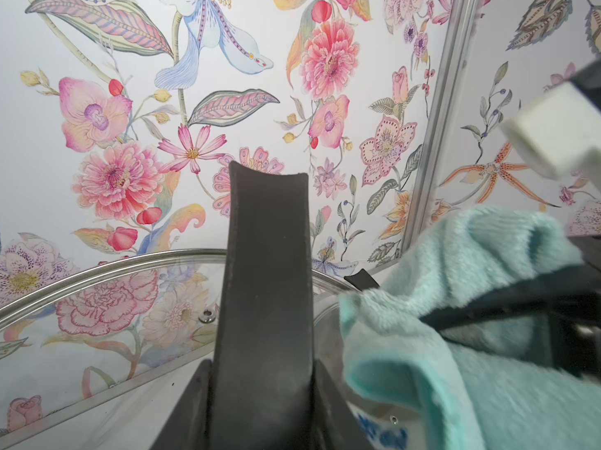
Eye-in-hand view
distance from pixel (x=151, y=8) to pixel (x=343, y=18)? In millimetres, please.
Roughly 320 mm.
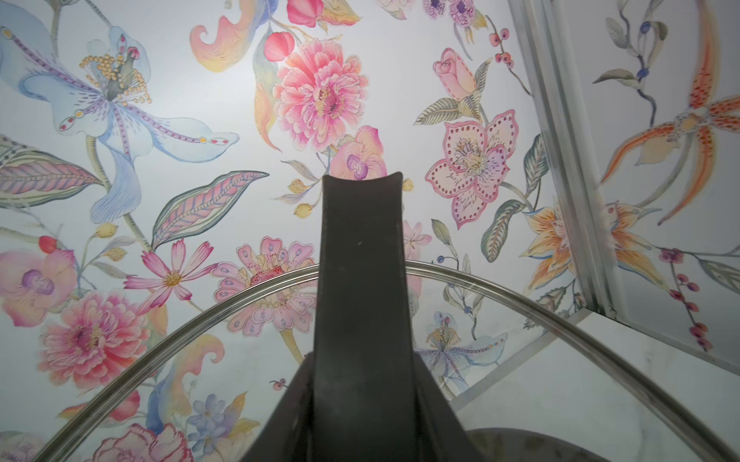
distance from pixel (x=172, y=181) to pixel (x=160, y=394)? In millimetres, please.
Roughly 265 mm.
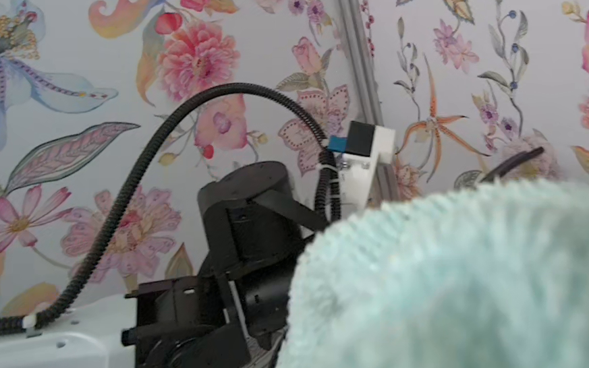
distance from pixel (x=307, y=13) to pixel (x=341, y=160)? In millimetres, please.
Roughly 486 mm.
